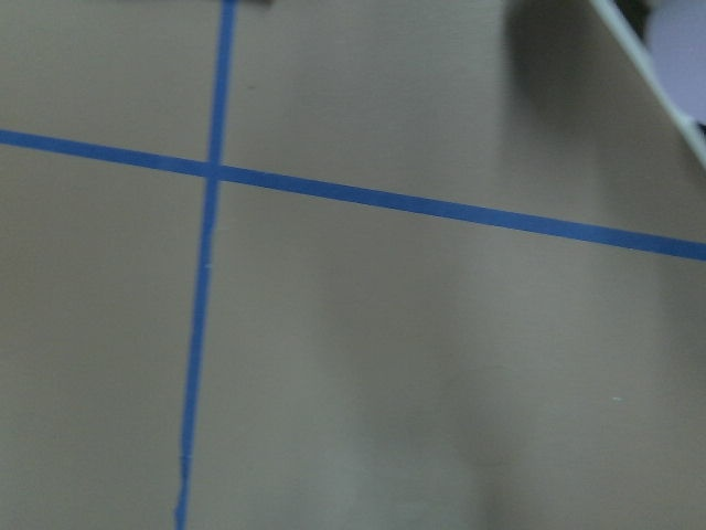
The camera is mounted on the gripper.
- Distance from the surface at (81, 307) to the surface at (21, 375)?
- 8.1 centimetres
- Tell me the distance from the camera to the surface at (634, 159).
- 29.0 centimetres
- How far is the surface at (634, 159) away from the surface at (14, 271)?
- 42.9 centimetres
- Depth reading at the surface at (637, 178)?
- 29.1 centimetres
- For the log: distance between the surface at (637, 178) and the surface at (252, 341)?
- 26.1 centimetres
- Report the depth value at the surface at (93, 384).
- 38.2 centimetres
